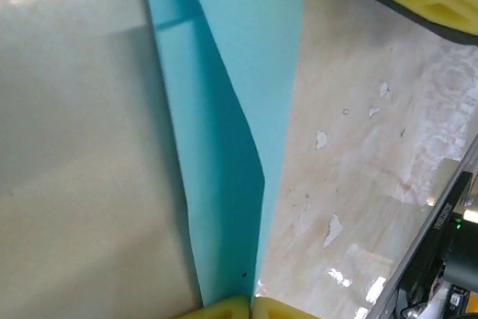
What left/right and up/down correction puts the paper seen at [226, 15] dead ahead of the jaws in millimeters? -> 4 mm to the left, 71 mm up.
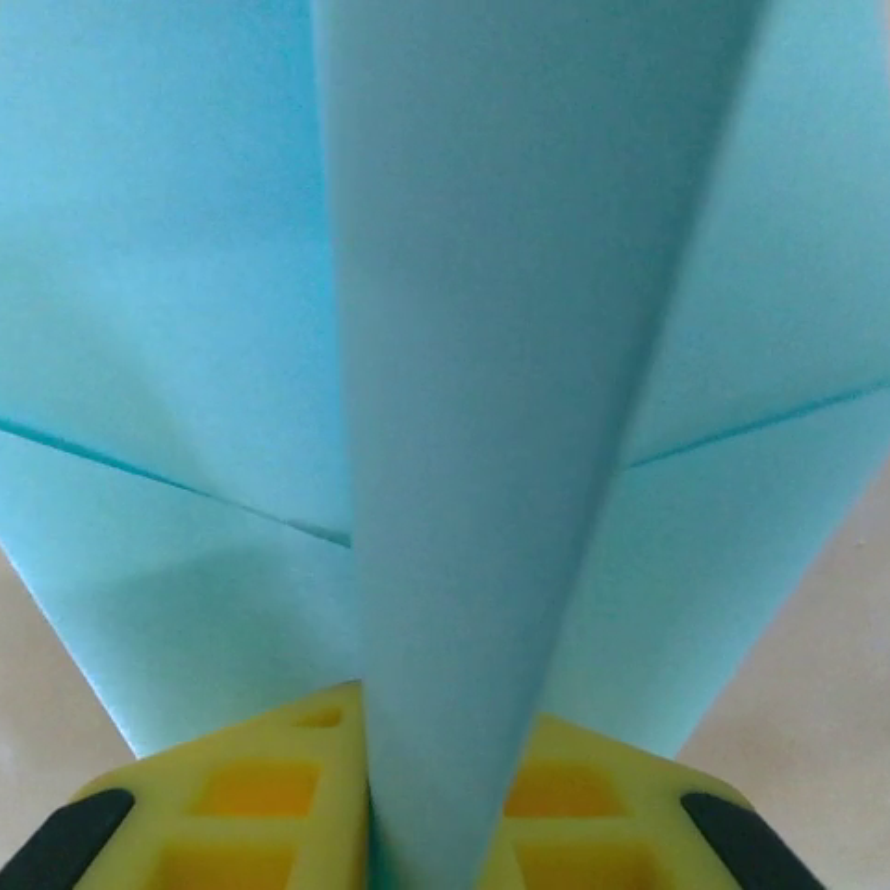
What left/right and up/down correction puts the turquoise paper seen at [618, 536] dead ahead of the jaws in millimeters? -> 24 mm to the right, 26 mm up.
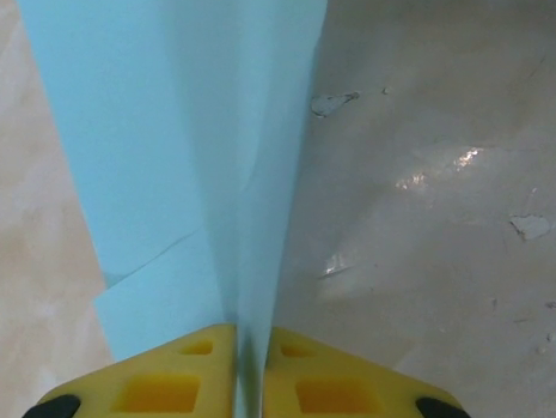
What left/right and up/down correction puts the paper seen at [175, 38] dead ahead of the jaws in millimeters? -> 20 mm to the left, 49 mm up.
